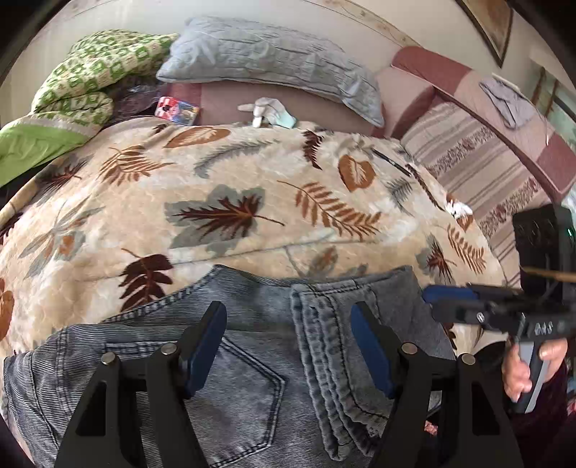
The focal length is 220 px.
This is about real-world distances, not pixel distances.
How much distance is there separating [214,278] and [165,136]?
1.323ft

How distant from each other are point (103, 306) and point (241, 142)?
16.13 inches

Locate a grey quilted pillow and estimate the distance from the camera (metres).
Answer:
[266,61], 0.384 metres

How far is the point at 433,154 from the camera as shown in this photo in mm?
610

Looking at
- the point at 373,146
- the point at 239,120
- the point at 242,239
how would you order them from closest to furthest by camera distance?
the point at 242,239 < the point at 239,120 < the point at 373,146

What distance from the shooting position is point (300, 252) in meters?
0.28

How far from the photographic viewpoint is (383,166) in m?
0.55

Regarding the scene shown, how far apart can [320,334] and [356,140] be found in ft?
2.13

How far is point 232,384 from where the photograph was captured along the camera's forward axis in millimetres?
138

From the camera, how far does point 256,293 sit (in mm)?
207

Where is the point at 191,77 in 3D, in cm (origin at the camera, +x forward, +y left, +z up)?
(35.1, 21.4, 38.2)

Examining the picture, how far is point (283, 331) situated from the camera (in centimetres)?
18.2

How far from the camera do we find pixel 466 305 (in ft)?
0.37

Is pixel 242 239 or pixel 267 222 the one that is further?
pixel 267 222

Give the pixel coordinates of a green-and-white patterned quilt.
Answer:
(94,72)

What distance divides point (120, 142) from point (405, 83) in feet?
3.61

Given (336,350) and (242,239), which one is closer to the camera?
(336,350)

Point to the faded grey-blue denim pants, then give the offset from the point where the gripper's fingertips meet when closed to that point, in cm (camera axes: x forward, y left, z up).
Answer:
(252, 360), offset (2.2, 2.6, -5.2)

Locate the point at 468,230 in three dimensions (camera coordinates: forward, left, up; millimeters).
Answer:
(464, -509, 47)

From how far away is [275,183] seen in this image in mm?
363
